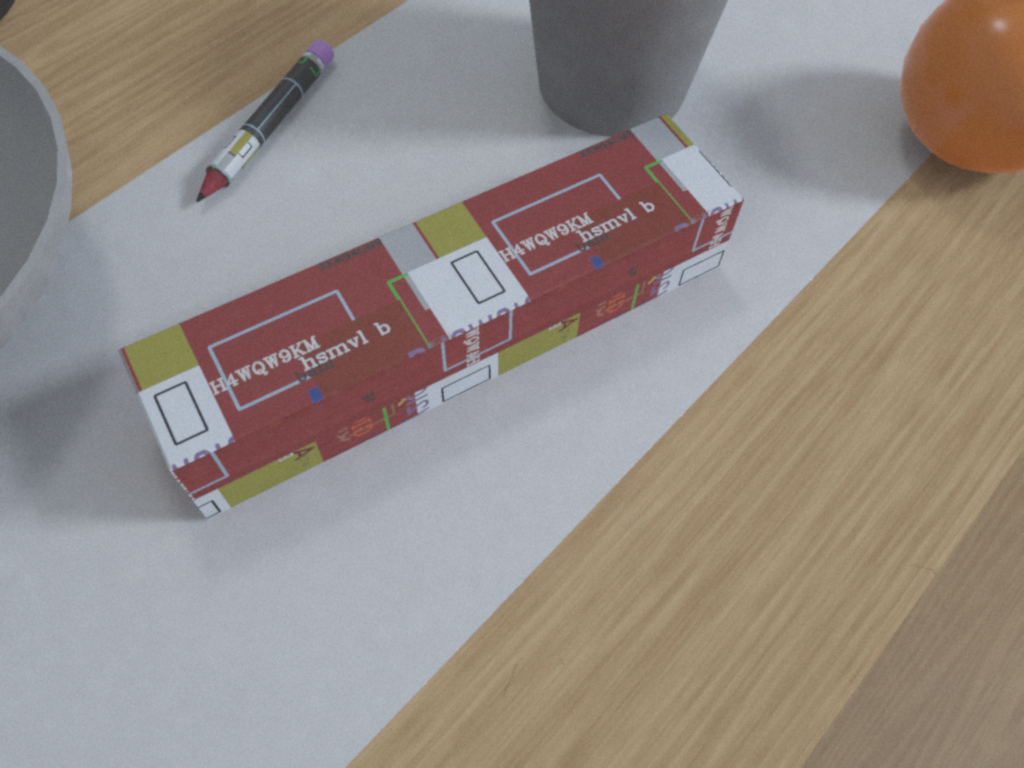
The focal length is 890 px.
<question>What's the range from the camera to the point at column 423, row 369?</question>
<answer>Around 280mm.</answer>
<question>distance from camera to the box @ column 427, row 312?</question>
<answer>277mm from the camera.</answer>
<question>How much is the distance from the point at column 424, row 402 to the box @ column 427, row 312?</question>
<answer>That's roughly 35mm.</answer>
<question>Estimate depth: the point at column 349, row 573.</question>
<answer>About 277mm.</answer>
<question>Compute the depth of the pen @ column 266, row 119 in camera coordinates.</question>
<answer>Estimated at 356mm.</answer>
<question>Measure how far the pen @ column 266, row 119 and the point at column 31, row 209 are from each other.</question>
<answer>Approximately 93mm.</answer>
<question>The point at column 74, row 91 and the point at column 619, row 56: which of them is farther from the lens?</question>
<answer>That would be the point at column 74, row 91.</answer>
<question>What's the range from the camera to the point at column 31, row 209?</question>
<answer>Roughly 324mm.</answer>
